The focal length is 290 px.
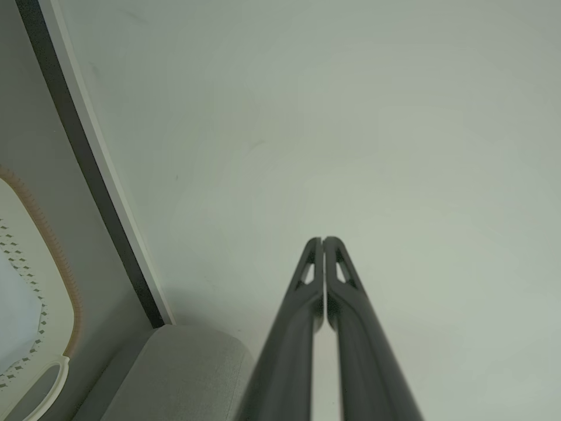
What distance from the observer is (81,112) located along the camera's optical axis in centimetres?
56.9

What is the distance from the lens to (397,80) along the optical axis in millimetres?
470

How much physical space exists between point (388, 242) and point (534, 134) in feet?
1.16

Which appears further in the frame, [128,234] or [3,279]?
[128,234]

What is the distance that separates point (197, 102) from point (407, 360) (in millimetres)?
899

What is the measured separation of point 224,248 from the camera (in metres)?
0.70

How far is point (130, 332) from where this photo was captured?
2.540 ft

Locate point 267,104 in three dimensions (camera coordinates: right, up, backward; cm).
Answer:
(-2.1, 18.9, -52.4)

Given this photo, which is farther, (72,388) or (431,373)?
(431,373)

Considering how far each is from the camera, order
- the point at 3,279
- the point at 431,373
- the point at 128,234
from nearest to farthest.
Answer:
the point at 3,279, the point at 128,234, the point at 431,373

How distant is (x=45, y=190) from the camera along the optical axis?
1.837ft

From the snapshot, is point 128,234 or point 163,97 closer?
point 163,97

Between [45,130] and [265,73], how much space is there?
0.41 m

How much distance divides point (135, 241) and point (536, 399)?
1.39 metres

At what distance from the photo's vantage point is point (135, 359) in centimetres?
63.9

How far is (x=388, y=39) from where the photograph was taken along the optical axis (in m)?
0.44

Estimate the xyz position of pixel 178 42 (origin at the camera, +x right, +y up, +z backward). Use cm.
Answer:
(-16.5, 27.6, -49.5)

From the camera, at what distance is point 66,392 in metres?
0.58

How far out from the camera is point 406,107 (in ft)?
1.60

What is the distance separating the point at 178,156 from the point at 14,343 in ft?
1.26

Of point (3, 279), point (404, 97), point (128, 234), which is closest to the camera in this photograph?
point (3, 279)

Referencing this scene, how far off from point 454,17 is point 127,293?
0.92 metres

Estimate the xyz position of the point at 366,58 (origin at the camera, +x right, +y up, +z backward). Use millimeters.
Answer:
(142, 252, -463)
